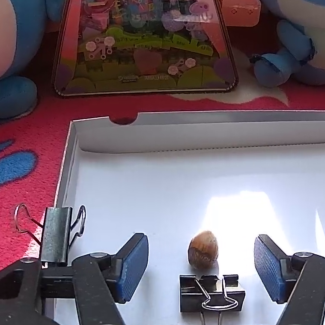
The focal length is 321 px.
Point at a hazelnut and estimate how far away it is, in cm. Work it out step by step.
Position in the image: (203, 255)
Edges: (203, 230), (203, 270)
Span in the image = 270 − 230 = 40 px
Physical span ≈ 2.2 cm
Distance = focal length × physical span ÷ span in the image = 321 × 2.2 ÷ 40 = 17.7 cm
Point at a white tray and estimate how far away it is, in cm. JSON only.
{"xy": [248, 127], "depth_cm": 23.9}
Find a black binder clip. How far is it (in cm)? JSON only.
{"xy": [212, 293], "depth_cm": 15.3}
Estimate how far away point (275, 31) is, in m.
0.311
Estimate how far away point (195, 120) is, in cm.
22.8
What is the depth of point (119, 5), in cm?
24.8
